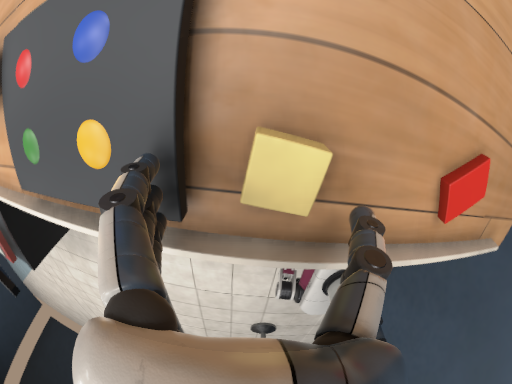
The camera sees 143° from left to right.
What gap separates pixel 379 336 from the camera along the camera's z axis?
422 millimetres

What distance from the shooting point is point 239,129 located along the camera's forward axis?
150mm

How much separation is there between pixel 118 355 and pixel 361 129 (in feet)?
0.598

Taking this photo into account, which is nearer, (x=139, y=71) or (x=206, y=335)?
(x=139, y=71)

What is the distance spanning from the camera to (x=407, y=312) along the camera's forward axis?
113.3cm

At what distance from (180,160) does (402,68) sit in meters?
0.195

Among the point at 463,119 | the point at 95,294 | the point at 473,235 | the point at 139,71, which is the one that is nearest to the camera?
the point at 139,71

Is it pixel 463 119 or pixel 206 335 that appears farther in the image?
pixel 206 335

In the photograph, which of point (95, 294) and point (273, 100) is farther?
point (95, 294)

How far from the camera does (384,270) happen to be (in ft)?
0.250

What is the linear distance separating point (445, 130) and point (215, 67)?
22.1 centimetres

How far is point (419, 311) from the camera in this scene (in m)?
1.009

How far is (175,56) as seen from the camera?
0.100 m

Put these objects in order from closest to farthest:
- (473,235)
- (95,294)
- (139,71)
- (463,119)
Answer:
(139,71) < (463,119) < (473,235) < (95,294)

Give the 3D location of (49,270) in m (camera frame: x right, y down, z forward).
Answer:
(-3.477, 1.322, 1.989)

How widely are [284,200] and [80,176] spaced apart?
0.613 feet

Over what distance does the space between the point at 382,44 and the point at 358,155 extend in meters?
0.098

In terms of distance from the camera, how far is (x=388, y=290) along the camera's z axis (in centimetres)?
146.5

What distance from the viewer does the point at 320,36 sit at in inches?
4.42

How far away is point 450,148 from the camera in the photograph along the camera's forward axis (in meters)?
0.144

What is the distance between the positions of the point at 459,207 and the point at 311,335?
9.232 ft

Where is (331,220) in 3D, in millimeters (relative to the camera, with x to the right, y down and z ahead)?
(74, 28, 189)

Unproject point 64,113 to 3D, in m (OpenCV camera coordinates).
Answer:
(-0.166, -0.068, 0.112)
